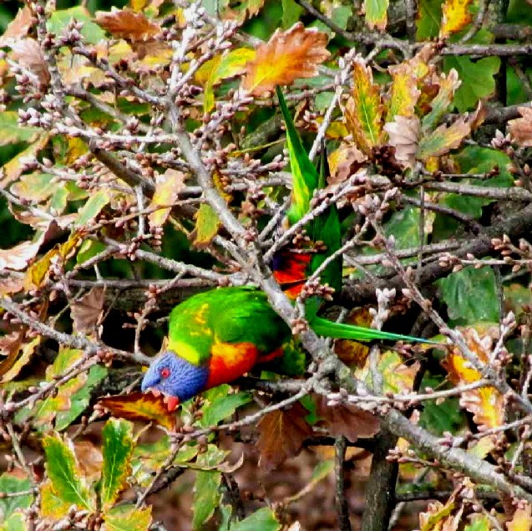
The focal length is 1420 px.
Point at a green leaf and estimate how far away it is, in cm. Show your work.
Position in the image: (115, 459)
Endpoints: (109, 506), (120, 419)
Span in the image = √((120 − 109)² + (506 − 419)²) = 88 px
Actual span ≈ 5.6 cm
Distance = focal length × actual span ÷ span in the image = 1420 × 5.6 ÷ 88 = 90.4 cm
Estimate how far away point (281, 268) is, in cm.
110.1
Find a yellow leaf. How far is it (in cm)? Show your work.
Position in the image: (364, 109)
Endpoints: (360, 58), (368, 155)
Span in the image = √((368 − 360)² + (155 − 58)²) = 97 px
Actual span ≈ 6.6 cm
Distance = focal length × actual span ÷ span in the image = 1420 × 6.6 ÷ 97 = 96.6 cm
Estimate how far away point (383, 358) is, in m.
1.027
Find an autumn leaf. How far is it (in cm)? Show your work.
Position in the image: (467, 374)
Endpoints: (463, 331), (489, 427)
Span in the image = √((489 − 463)² + (427 − 331)²) = 99 px
Actual span ≈ 6.1 cm
Distance = focal length × actual span ÷ span in the image = 1420 × 6.1 ÷ 99 = 87.5 cm
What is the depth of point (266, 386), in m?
1.031
